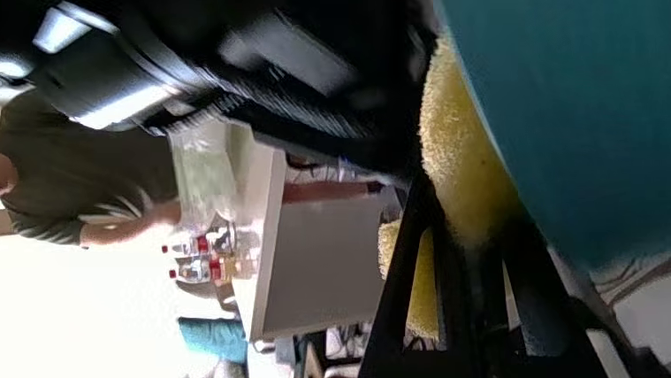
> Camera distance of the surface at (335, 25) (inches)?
5.7 in
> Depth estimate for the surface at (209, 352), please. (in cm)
353.1 cm
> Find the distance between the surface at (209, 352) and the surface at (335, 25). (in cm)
362.0 cm
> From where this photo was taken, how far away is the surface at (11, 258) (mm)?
3324 mm
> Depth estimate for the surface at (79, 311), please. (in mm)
3595 mm
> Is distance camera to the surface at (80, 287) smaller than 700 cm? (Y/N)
Y
